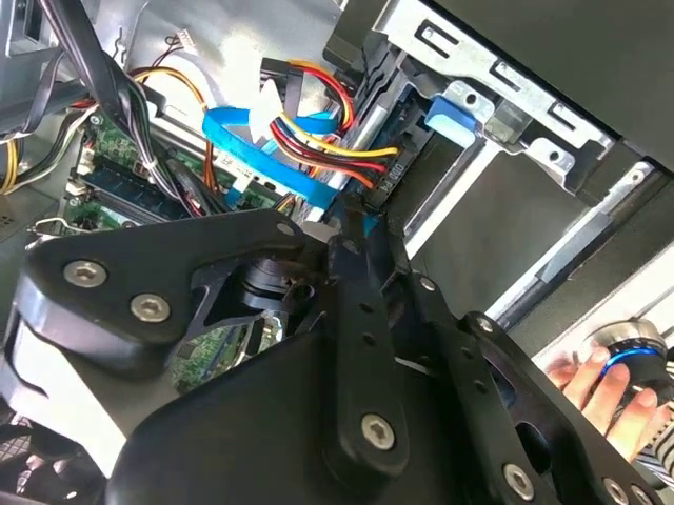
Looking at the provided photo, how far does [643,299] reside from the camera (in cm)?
36.9

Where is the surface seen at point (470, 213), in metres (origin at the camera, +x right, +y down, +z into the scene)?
(0.084, -0.023, 0.260)

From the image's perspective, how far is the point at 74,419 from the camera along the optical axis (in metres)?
0.068

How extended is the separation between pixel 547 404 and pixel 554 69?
87mm

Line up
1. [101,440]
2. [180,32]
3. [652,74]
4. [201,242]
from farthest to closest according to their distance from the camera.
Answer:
[180,32], [652,74], [201,242], [101,440]

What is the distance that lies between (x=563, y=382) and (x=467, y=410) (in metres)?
0.383

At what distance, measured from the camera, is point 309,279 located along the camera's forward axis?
111mm

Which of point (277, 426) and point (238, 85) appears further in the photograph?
point (238, 85)

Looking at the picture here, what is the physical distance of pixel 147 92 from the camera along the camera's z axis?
0.922 ft

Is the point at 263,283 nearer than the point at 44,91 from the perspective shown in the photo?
Yes

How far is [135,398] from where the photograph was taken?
0.213 ft

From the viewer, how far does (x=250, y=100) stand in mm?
287

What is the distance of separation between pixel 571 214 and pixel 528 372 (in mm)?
78

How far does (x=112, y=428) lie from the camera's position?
61 millimetres

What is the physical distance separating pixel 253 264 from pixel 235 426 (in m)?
0.047

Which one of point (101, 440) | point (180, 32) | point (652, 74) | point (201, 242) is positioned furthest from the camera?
point (180, 32)

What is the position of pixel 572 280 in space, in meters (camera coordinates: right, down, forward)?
(0.084, 0.010, 0.146)

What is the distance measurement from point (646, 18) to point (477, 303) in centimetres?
14.0

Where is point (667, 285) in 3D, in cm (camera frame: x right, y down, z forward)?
(29.0, 3.1, 36.0)

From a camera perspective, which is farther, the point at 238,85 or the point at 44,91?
the point at 238,85

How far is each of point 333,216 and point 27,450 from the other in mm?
325

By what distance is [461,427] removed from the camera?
74 mm

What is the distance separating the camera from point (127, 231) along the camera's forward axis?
0.269 feet
